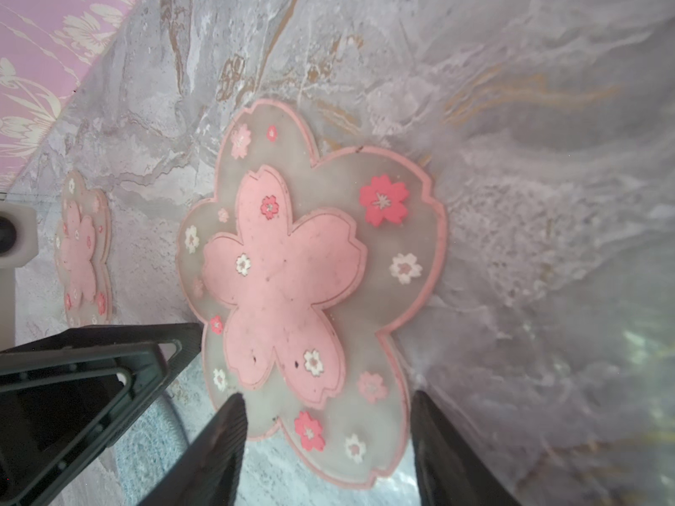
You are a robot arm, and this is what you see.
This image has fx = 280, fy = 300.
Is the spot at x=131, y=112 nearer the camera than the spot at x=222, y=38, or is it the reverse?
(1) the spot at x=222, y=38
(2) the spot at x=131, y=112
(1)

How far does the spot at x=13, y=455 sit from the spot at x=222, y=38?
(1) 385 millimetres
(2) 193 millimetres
(2)

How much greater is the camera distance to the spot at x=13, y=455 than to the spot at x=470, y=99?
21 millimetres

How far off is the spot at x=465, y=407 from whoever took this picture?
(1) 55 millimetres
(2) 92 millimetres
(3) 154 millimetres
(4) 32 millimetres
(2)

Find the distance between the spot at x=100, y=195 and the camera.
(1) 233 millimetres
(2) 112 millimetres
(1)

